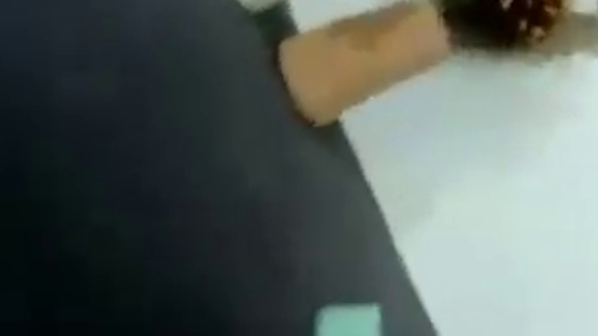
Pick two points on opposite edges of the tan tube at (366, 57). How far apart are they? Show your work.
Actual span ≈ 7.1 cm
Opposite edges: (347, 18), (384, 91)
Span in pixels = √((384 - 347)² + (91 - 18)²) = 82 px
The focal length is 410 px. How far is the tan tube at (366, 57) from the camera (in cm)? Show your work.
Depth = focal length × actual span / span in pixels = 410 × 7.1 / 82 = 35.5 cm
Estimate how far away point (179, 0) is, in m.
0.20
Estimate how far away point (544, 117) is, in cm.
47.7
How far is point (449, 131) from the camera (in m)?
0.49
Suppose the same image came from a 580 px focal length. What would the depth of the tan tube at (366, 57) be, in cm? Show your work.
Depth = focal length × actual span / span in pixels = 580 × 7.1 / 82 = 50.2 cm
